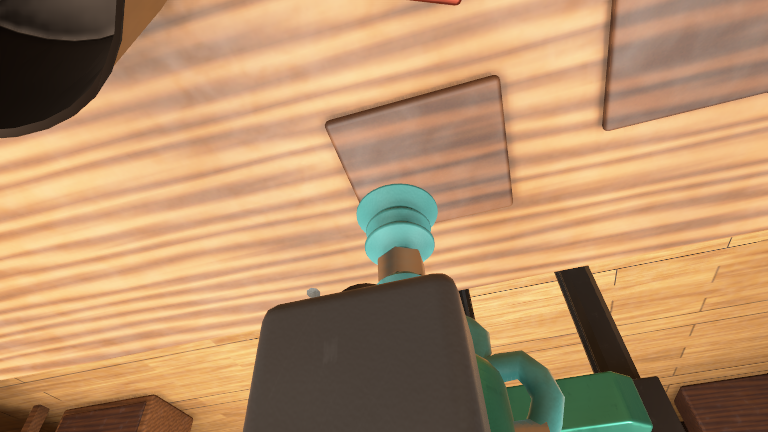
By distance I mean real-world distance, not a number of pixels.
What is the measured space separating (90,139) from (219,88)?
0.16 metres

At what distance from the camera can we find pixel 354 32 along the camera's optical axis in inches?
15.49

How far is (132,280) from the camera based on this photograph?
0.63 metres

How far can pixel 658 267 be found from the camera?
2.10 m

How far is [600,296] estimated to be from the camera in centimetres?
118.8

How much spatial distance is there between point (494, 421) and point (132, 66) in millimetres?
450

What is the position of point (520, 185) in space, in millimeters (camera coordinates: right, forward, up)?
(165, 532, 37)

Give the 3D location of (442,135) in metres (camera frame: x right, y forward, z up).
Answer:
(0.061, 0.461, 0.084)

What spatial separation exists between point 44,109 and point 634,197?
0.60 meters

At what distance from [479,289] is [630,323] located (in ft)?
3.22

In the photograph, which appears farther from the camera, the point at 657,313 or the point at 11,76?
the point at 657,313

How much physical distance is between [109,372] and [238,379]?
74.0cm

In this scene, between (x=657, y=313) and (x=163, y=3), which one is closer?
(x=163, y=3)

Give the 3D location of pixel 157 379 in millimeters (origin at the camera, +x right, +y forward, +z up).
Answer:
(-1391, 2710, -1004)

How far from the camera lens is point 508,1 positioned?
380 mm

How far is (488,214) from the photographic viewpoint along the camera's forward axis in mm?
565

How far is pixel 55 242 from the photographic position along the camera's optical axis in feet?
1.87

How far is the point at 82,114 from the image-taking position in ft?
1.45

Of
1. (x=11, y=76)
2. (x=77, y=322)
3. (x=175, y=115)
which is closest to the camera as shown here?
(x=11, y=76)

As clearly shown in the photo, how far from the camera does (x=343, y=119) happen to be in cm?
44.6

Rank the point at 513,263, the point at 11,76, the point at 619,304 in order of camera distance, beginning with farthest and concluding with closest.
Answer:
1. the point at 619,304
2. the point at 513,263
3. the point at 11,76

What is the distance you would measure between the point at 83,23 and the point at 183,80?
0.09m

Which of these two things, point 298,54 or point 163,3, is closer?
point 163,3
